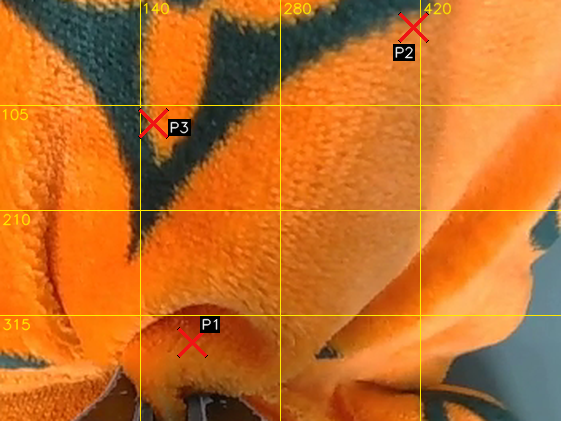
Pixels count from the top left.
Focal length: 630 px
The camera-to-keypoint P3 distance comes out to 11.0 cm.
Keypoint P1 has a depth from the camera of 10.5 cm.
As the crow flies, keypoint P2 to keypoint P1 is 6.6 cm.
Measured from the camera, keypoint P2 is 11.3 cm away.
